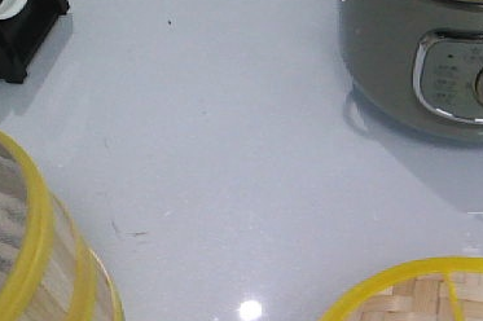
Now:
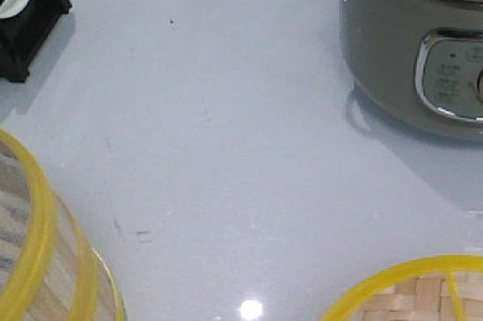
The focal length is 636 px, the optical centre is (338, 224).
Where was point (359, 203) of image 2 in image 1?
[357, 204]
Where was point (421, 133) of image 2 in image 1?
[419, 134]
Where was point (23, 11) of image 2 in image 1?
[21, 11]
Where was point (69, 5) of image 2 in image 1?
[67, 6]
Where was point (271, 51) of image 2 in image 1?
[269, 51]
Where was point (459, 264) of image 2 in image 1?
[457, 265]
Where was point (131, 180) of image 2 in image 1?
[129, 181]
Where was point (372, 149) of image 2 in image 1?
[370, 150]
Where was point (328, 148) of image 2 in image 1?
[326, 149]
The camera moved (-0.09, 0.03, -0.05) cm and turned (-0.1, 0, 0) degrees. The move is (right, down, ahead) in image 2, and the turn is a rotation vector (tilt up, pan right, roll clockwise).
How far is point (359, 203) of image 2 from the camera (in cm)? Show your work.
In image 1: (357, 204)
Lens distortion: small
Corrected for the turn = (357, 204) rotated by (0.1, 0, 0) degrees = (357, 203)
Parallax in x = 357 - 359 = -2 px, too small to triangulate
Estimated depth ≈ 49.3 cm
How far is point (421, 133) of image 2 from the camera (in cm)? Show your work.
In image 1: (419, 134)
Lens distortion: small
Corrected for the turn = (419, 134) rotated by (0.1, 0, 0) degrees = (419, 133)
Parallax in x = 419 - 421 = -2 px, too small to triangulate
Estimated depth ≈ 53.4 cm
